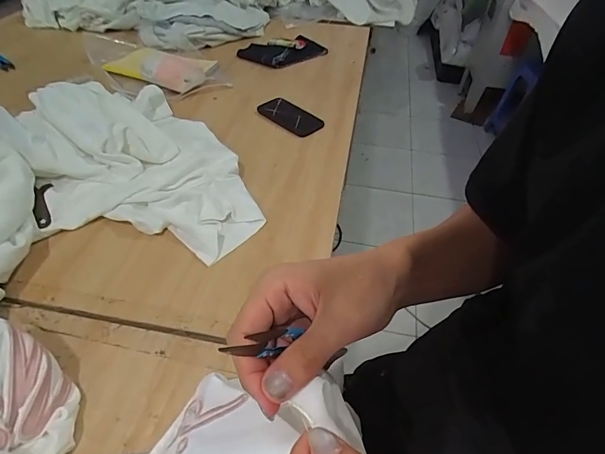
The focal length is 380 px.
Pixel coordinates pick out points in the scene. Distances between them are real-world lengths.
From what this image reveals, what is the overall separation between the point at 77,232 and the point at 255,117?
45.4 centimetres

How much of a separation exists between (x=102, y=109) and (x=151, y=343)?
0.500 m

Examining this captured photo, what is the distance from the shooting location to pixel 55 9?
4.114 ft

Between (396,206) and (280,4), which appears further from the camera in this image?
(396,206)

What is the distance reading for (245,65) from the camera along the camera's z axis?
1.036 meters

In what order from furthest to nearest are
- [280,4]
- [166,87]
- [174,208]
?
1. [280,4]
2. [166,87]
3. [174,208]

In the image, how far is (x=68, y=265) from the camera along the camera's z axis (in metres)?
0.556

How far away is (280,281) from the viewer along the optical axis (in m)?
0.258

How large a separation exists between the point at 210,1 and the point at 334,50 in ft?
1.369

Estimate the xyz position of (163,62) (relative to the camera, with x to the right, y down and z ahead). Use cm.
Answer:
(-34.3, -40.7, 93.4)

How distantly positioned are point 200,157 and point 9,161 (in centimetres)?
27.9

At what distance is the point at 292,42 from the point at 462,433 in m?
1.088

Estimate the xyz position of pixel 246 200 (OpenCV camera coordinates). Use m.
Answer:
(-0.093, -0.044, 0.637)

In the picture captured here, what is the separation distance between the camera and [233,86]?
0.964 metres

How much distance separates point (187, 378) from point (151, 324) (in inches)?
3.63

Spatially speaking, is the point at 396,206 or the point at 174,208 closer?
the point at 174,208

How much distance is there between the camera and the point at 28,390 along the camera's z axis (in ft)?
1.224

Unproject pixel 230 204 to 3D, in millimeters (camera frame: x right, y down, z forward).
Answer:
(-119, -37, 632)

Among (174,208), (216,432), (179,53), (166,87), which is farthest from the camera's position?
(179,53)

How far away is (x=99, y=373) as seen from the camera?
0.449 meters

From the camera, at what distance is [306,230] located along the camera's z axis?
2.028 feet

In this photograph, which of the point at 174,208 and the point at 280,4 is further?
the point at 280,4

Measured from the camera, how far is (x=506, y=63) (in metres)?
2.295
